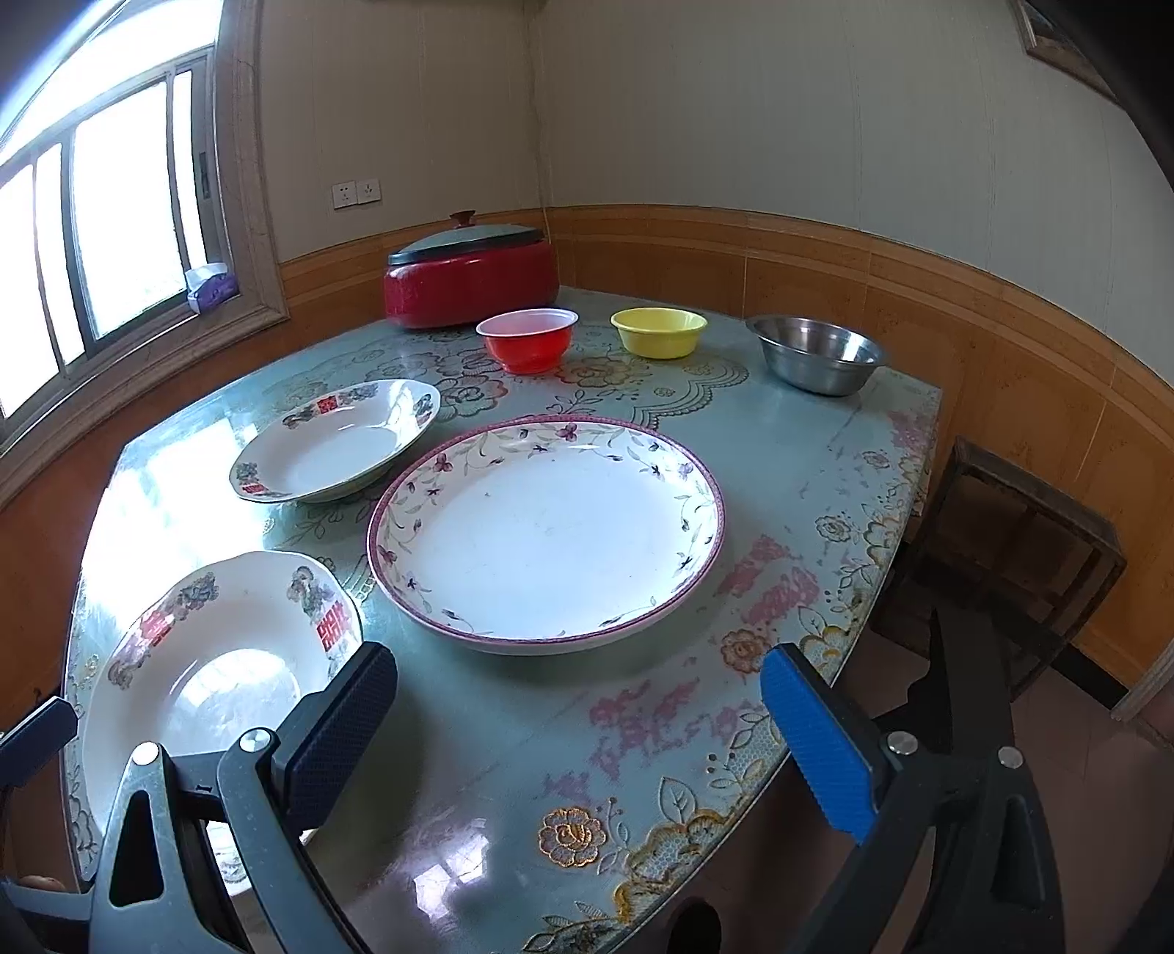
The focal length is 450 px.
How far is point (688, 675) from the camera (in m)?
0.201
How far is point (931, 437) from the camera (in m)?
0.366
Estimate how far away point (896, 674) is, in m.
0.992
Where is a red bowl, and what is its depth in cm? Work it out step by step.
Position in the image: (527, 340)
Edges: (485, 347), (571, 337)
Size in the image = sqrt((571 - 485)^2 + (347 - 337)^2) = 87 px
True size: about 9.6 cm
Distance = focal length * true size / size in the image = 450 * 9.6 / 87 = 49.7 cm
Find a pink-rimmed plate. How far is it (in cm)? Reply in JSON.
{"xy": [547, 533], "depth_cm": 27.6}
